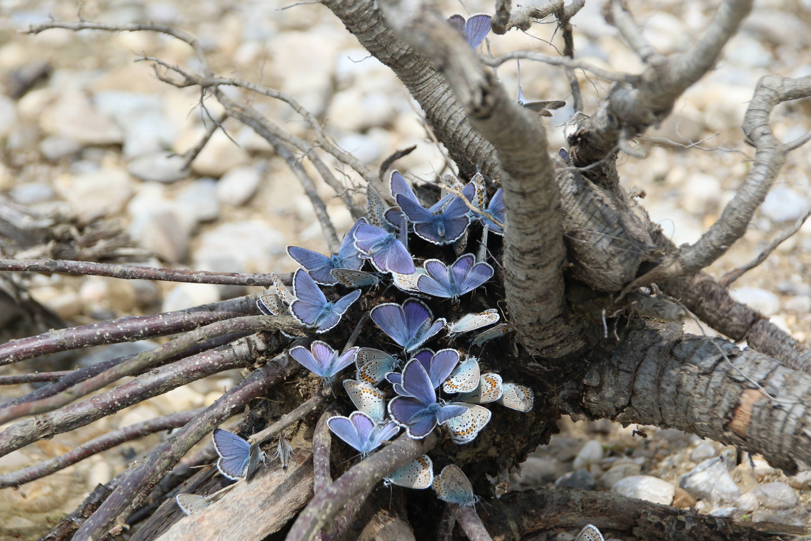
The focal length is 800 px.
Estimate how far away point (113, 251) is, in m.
0.424
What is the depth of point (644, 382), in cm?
25.3
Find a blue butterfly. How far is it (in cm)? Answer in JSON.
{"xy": [435, 217], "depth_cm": 26.5}
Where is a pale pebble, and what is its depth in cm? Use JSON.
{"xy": [646, 489], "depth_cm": 32.0}
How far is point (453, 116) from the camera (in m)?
0.264
